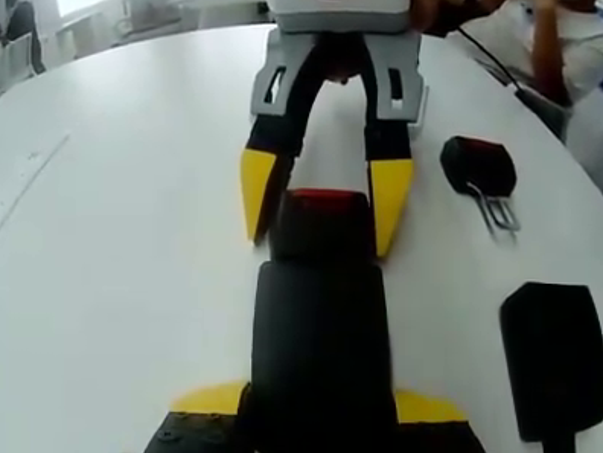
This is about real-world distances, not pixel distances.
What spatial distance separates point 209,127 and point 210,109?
0.040 m

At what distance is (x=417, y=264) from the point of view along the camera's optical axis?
0.174m

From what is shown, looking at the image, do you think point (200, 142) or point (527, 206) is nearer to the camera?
point (527, 206)

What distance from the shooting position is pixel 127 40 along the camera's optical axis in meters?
2.030

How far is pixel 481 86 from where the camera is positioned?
386 millimetres

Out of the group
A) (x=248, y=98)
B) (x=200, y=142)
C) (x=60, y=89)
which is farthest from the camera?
(x=60, y=89)

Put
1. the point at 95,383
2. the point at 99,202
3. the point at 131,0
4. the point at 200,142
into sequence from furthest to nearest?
the point at 131,0 > the point at 200,142 > the point at 99,202 > the point at 95,383

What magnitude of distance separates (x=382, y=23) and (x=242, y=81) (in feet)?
0.783

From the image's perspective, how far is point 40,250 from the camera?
0.178 meters

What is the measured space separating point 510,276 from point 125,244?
239 millimetres

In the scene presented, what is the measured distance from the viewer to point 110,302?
0.506ft

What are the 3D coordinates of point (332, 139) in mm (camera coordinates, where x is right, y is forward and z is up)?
(25, 261, 72)

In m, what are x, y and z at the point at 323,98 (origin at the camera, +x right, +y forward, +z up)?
(0.022, 0.317, 0.132)

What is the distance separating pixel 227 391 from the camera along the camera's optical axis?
3.86 inches

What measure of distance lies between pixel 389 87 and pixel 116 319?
0.192m

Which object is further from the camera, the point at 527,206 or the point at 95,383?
the point at 527,206

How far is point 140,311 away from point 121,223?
0.074 metres

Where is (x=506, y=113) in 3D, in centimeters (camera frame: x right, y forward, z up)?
(25.3, 32.9, 14.4)

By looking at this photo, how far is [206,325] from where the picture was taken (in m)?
0.148

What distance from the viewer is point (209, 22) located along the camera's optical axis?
1813 mm

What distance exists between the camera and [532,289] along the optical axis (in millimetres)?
133

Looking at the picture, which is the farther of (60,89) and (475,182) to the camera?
(60,89)

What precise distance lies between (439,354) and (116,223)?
0.692 feet
